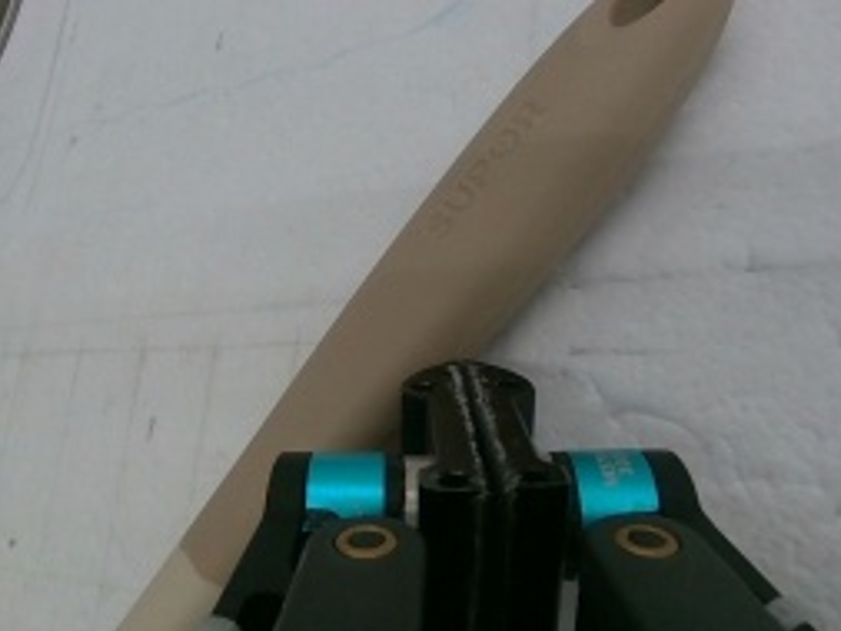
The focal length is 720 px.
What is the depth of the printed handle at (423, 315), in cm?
10.0
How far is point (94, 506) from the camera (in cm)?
14.5
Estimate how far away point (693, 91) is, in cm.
10.7
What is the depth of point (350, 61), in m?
0.141
